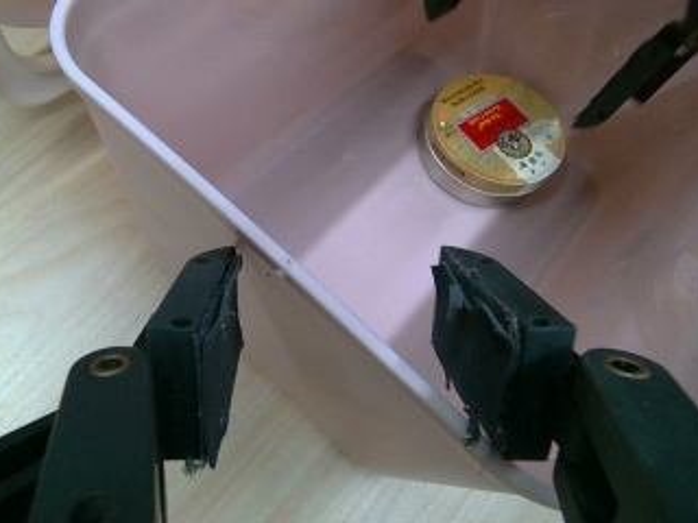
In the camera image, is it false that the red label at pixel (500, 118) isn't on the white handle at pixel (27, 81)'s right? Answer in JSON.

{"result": "yes"}

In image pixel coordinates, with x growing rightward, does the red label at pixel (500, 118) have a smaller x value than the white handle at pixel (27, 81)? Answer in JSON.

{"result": "no"}

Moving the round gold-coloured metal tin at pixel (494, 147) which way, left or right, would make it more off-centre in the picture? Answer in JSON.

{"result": "right"}

